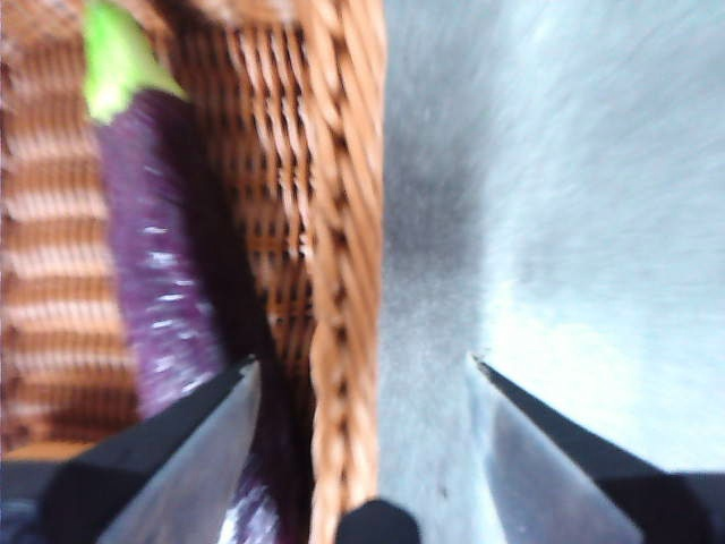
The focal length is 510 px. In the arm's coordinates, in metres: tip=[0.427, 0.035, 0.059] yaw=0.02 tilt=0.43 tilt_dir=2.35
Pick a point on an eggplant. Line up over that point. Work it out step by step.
Eggplant: at (153, 261)
Going straight down, the gripper lands at: (371, 368)
Gap right in the image ≈ -0.061 m
Gap up in the image ≈ 0.027 m
Image right, in the arm's axes = (cos(yaw), sin(yaw)) = (cos(0.02), sin(0.02)) = (1.000, 0.020)
Image up, in the arm's axes = (-sin(yaw), cos(yaw)) = (-0.020, 1.000)
Move = gap right × image right + gap up × image up = -0.061 × (1.000, 0.020) + 0.027 × (-0.020, 1.000) = (-0.062, 0.026) m
Goal = tip + move = (0.427, 0.035) + (-0.062, 0.026) = (0.365, 0.061) m
Length of the move = √((-0.062)² + 0.026²) = 0.067 m
Lined up already (within 0.02 m)? 0.067 ≥ 0.02, so no
